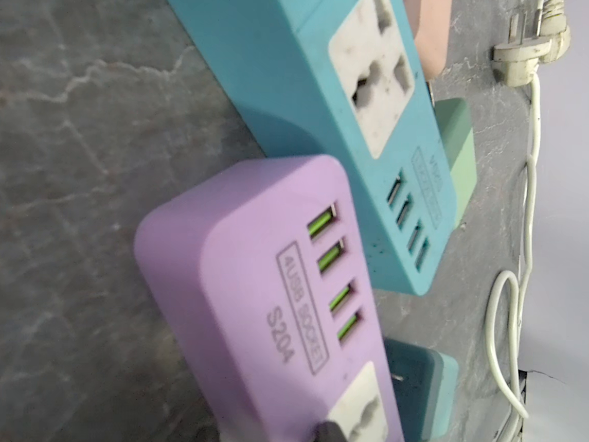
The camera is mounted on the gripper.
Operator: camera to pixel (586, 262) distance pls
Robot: Approximately 43.4 centimetres.
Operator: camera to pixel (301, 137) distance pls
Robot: Approximately 9.9 centimetres.
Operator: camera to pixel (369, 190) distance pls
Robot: Approximately 10.3 centimetres.
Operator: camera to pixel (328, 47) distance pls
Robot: Approximately 8.6 centimetres.
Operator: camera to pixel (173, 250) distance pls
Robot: Approximately 6.8 centimetres.
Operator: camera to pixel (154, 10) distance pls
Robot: Approximately 8.5 centimetres.
